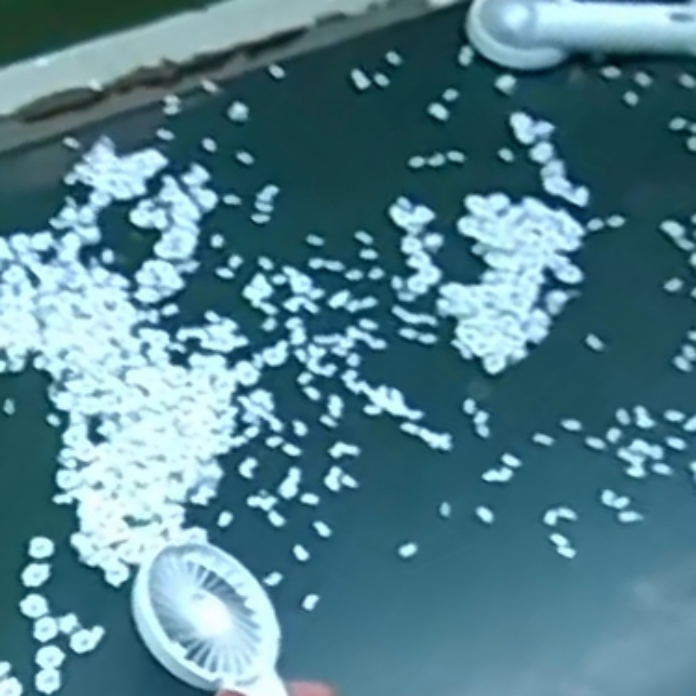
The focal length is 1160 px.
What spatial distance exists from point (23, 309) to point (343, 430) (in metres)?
0.158

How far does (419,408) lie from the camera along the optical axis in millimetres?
525

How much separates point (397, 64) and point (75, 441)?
288mm

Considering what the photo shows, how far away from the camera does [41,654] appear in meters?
0.439

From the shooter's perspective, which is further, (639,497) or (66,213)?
(66,213)

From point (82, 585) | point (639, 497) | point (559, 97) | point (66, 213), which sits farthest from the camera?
point (559, 97)

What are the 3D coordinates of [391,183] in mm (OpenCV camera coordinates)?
(21, -82, 602)

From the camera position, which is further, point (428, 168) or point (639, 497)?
point (428, 168)

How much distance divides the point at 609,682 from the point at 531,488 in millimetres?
87

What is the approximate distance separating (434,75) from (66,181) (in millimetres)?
206

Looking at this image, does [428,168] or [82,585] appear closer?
[82,585]

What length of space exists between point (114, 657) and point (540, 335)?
244mm

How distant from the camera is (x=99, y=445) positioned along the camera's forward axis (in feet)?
1.623

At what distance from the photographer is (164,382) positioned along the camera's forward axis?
51.7 centimetres

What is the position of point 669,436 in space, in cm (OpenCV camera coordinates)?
(13.9, 4.0, 53.0)

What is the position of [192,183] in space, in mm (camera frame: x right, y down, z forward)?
(-78, -82, 583)

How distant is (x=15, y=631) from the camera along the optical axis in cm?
44.4

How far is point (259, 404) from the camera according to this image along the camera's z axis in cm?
51.7

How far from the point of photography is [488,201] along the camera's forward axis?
593 millimetres

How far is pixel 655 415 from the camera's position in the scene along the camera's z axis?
0.536m

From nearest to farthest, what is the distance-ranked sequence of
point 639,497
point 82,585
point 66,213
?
point 82,585
point 639,497
point 66,213

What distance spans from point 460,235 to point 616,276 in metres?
0.076

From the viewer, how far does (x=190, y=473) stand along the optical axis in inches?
19.33
